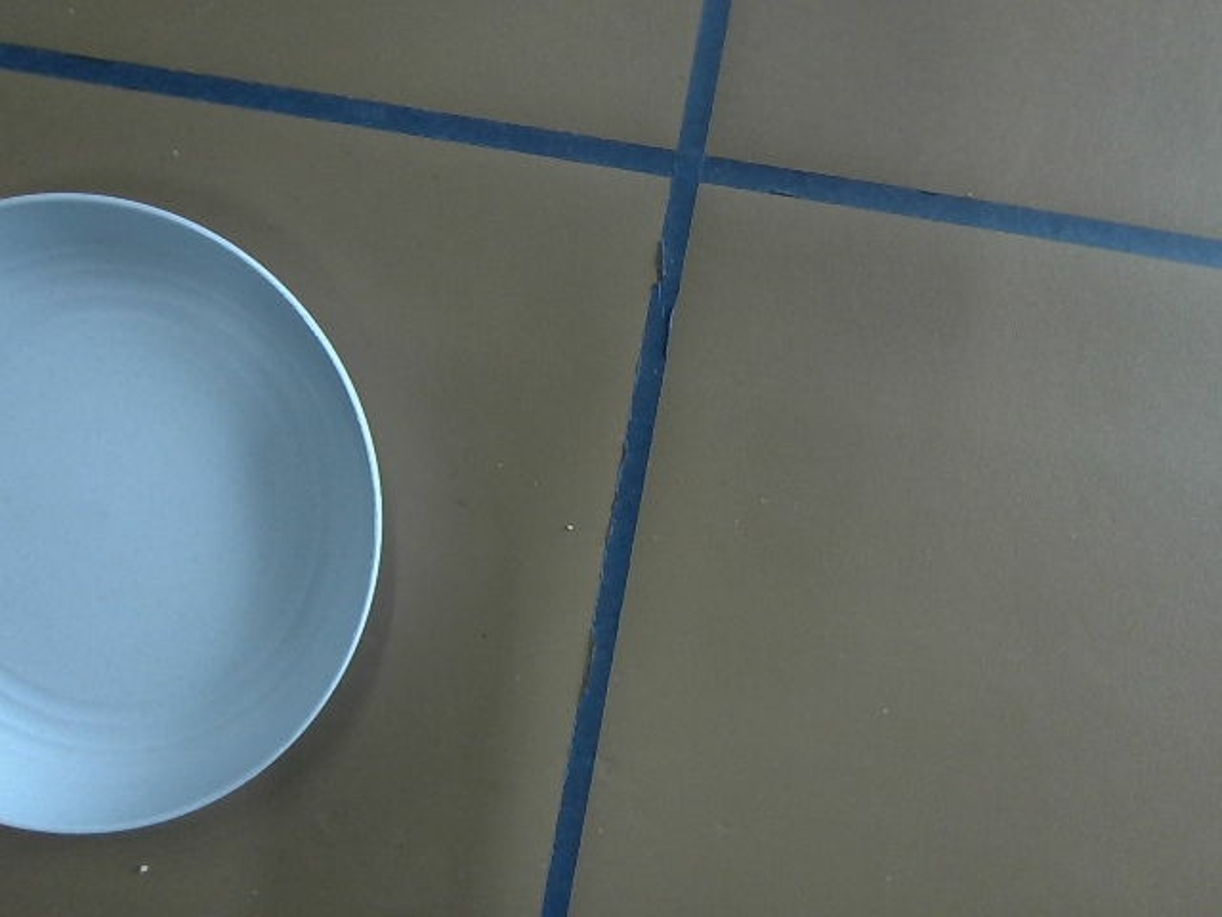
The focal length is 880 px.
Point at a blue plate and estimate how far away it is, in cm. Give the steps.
Position in the image: (193, 497)
Edges: (190, 222), (190, 809)
Apparent size = 809 − 222 = 587 px
Real size ≈ 20.9 cm
Distance from the camera = focal length × real size / apparent size = 880 × 20.9 / 587 = 31.3 cm
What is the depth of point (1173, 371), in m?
0.33
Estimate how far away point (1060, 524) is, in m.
0.33
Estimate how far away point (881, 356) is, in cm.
32.9
